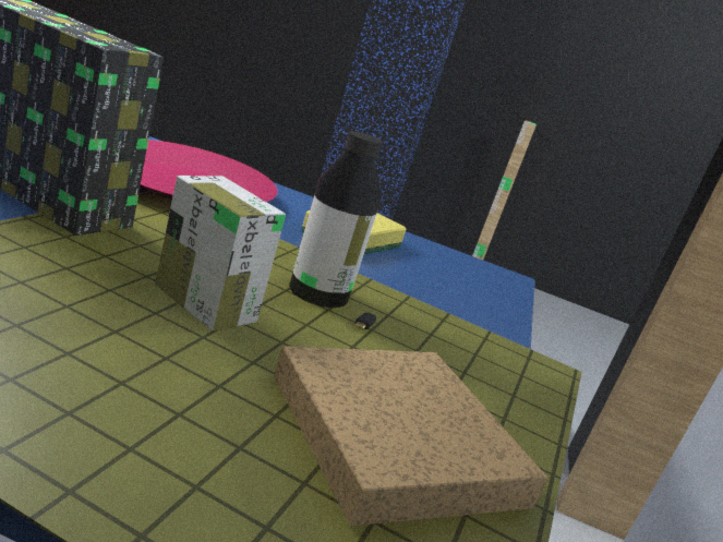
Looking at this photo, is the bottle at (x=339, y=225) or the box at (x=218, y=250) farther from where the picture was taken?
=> bottle
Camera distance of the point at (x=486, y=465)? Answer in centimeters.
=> 40.1
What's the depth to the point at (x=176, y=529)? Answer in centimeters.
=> 32.0
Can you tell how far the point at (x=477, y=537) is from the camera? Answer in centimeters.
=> 37.9
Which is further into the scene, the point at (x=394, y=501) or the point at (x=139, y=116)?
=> point at (x=139, y=116)
